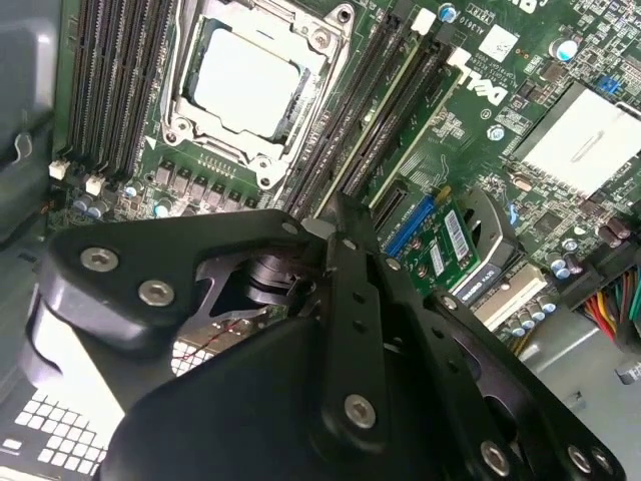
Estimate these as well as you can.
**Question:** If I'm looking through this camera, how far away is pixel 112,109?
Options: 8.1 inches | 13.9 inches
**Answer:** 8.1 inches

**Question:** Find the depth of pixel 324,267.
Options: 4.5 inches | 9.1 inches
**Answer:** 4.5 inches

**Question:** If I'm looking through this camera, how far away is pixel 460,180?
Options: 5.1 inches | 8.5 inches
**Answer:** 8.5 inches

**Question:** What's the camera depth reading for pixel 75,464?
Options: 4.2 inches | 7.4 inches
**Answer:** 7.4 inches

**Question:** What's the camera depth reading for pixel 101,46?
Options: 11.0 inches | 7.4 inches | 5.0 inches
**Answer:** 7.4 inches

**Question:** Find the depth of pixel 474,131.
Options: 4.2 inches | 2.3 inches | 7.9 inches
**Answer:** 7.9 inches

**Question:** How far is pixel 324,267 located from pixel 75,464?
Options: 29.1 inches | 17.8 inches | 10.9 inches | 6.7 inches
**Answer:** 6.7 inches

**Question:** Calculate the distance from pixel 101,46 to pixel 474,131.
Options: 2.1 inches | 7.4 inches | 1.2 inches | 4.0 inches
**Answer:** 7.4 inches

